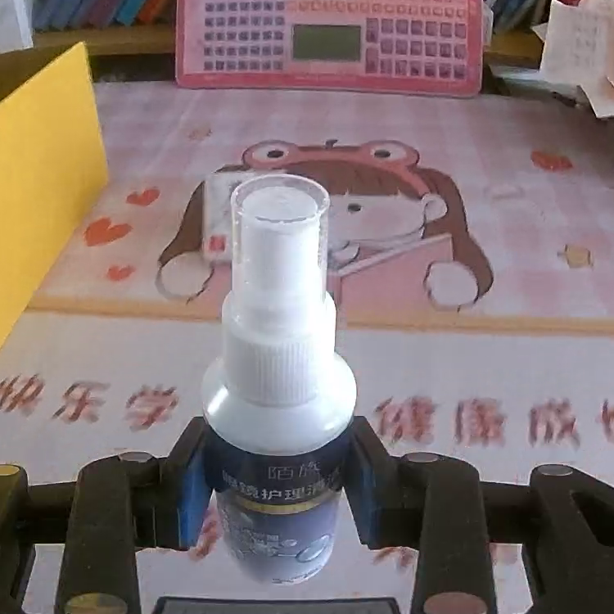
[request] Quick one: is the white spray bottle under 5 cm wide? Write 1 for yes and 0 for no.
[reply] 1
[request] Let me know the depth of the white spray bottle. No need to be exact.
[reply] about 10 cm
